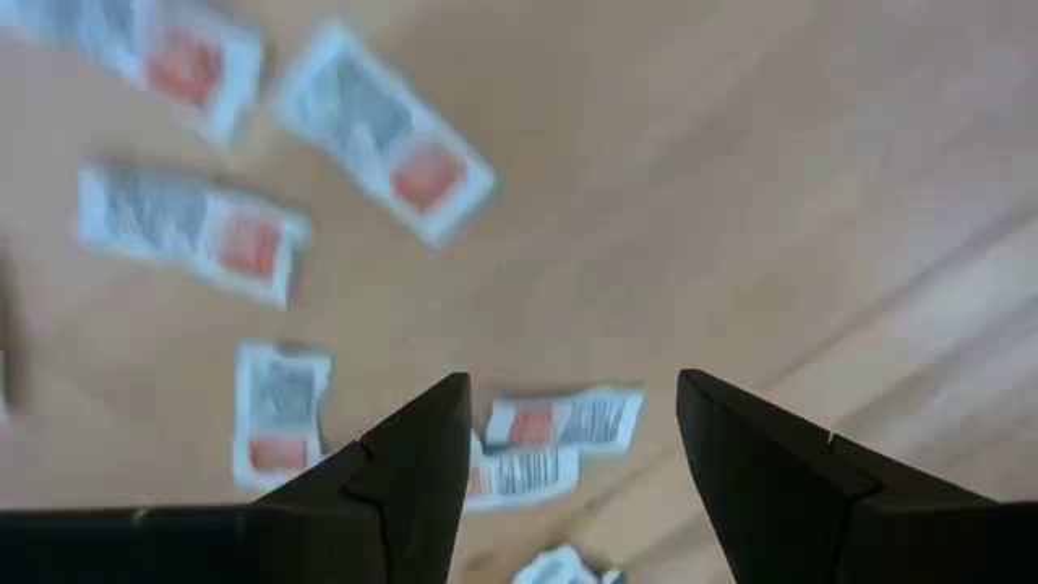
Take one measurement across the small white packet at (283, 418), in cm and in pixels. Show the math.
Real size ≈ 2.8 cm
Opposite edges: (235, 414), (317, 422)
Size in the image = √((317 - 235)² + (422 - 414)²) = 82 px
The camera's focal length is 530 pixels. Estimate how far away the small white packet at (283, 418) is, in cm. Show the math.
Depth = focal length × real size / size in the image = 530 × 2.8 / 82 = 18.1 cm
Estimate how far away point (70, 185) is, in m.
0.146
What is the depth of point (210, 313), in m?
0.168
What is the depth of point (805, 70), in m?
0.163
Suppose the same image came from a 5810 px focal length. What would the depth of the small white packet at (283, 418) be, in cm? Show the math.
Depth = focal length × real size / size in the image = 5810 × 2.8 / 82 = 198.4 cm
